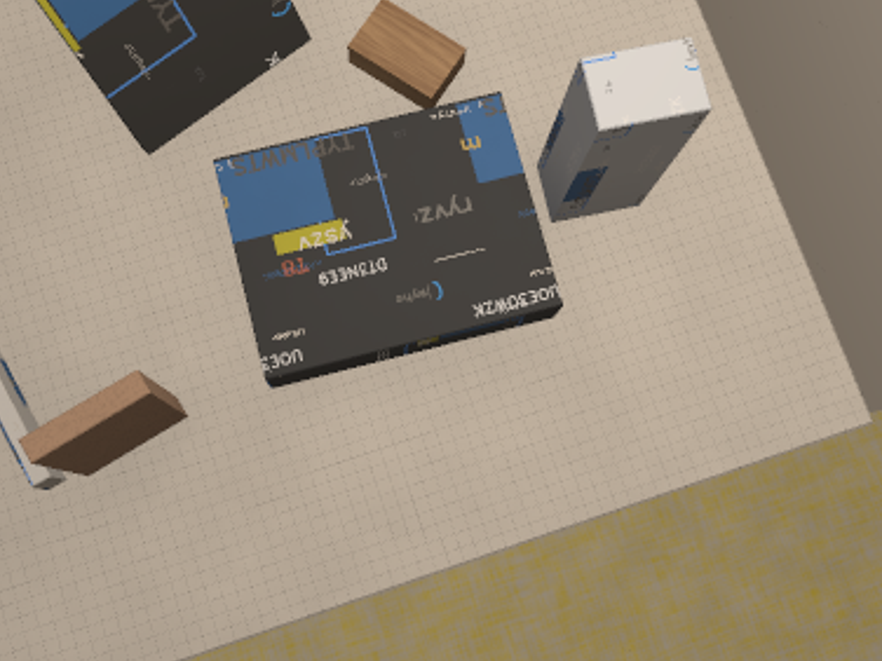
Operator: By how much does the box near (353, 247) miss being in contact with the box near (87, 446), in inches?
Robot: 2.1 inches
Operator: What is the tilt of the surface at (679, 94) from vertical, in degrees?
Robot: 90°
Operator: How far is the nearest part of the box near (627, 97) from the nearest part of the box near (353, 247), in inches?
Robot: 0.6 inches
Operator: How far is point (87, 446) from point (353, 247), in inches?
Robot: 7.6 inches
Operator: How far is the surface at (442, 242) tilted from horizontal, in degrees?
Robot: 0°
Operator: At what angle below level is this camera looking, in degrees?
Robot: 78°
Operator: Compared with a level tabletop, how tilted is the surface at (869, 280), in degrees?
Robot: 90°
